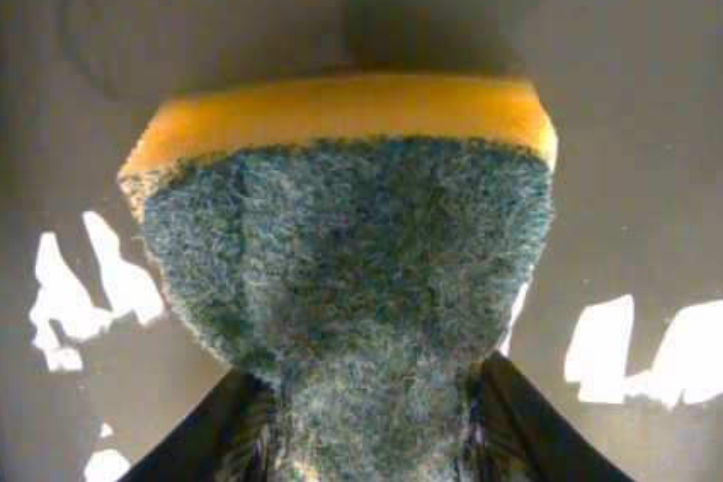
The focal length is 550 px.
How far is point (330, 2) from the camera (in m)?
0.082
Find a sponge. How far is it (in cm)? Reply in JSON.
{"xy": [339, 195], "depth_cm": 6.6}
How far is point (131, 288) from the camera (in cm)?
10.5
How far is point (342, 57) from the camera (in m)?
0.085
